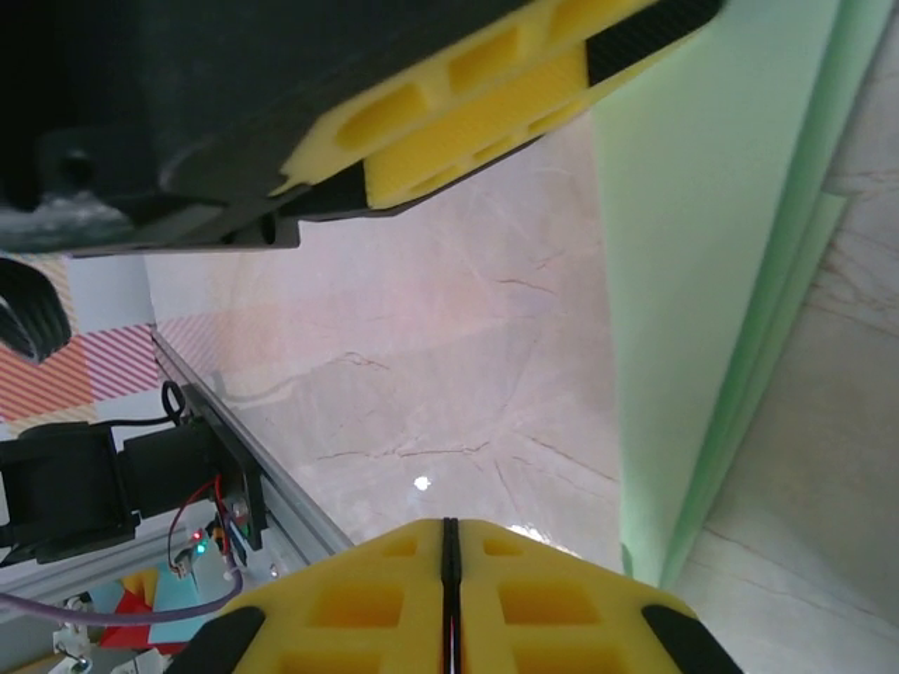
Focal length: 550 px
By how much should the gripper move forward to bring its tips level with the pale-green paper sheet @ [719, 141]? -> 0.9 inches
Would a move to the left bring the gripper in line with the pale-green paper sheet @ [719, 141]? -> no
